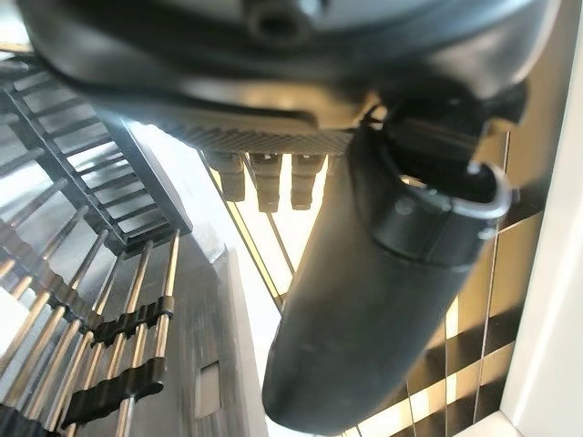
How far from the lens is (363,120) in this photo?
5.9cm

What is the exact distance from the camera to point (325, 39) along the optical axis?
4.5cm

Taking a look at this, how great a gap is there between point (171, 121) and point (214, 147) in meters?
0.018

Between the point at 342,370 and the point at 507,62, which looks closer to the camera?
the point at 507,62

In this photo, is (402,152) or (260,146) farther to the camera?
(260,146)

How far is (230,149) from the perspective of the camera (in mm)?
84

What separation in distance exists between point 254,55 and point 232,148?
0.038m

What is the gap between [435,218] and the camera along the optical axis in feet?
0.161

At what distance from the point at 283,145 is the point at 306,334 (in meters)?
0.051

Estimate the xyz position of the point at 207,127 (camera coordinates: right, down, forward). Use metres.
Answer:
(-0.024, -0.025, 0.068)

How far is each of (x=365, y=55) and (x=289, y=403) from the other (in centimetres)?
9.0

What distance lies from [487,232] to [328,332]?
40 mm

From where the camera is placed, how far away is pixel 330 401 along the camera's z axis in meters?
0.075

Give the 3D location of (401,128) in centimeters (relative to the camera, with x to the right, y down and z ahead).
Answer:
(1.9, -2.0, 5.5)

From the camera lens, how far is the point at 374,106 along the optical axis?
5.5cm

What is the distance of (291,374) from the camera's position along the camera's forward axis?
78 millimetres

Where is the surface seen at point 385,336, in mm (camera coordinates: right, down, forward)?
(18, 24, 63)

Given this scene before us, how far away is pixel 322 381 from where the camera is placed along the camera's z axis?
7.3 cm

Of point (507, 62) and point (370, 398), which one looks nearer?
point (507, 62)

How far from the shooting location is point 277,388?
86mm
